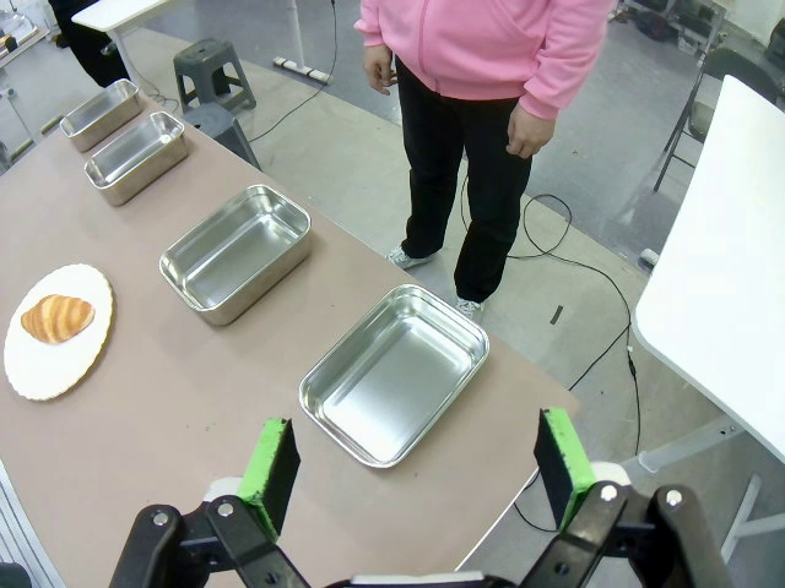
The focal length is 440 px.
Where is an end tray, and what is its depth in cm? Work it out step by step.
Pixel: (395, 374)
Edges: (335, 439), (453, 308)
Size in pixels = √((453 − 335)² + (439 − 308)²) = 176 px
Real size ≈ 18.8 cm
Depth = focal length × real size / size in pixels = 440 × 18.8 / 176 = 47.0 cm
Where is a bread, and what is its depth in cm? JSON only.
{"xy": [57, 316], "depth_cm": 48.7}
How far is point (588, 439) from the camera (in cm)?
130.2
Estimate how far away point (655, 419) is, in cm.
131.5
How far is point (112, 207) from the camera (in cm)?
64.1
